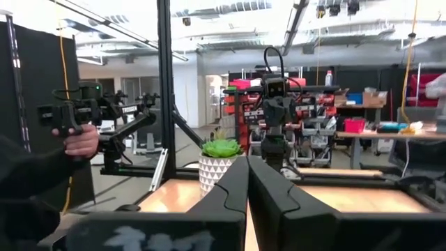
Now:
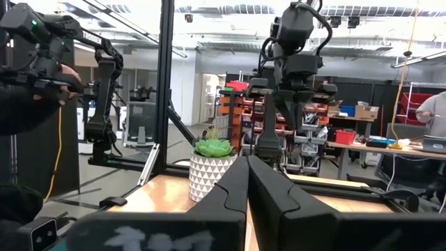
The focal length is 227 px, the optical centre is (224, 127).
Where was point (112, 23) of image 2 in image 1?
[112, 34]
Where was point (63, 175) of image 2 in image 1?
[78, 187]
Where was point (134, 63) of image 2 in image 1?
[137, 71]
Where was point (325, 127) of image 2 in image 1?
[333, 118]
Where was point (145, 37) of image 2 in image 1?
[145, 45]
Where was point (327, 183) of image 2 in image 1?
[339, 173]
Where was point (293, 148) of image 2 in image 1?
[302, 141]
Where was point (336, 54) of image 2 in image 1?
[338, 42]
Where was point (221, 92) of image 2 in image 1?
[225, 91]
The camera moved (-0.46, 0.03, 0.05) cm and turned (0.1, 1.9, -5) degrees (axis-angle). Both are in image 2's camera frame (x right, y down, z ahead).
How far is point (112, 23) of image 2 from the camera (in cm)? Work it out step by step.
Match in image 1: (112, 34)
Lens distortion: small
Corrected for the turn = (112, 34) rotated by (-0.1, -1.9, 5) degrees = (111, 23)
Parallax in x = 111 − 112 = -1 px, too small to triangulate
Depth by eye ≈ 447.3 cm
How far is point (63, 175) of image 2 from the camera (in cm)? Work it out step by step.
Match in image 1: (78, 187)
Lens distortion: small
Corrected for the turn = (78, 187) rotated by (-0.1, -1.9, 5) degrees = (62, 175)
Parallax in x = 62 − 63 = -1 px, too small to triangulate
Depth by eye ≈ 231.6 cm
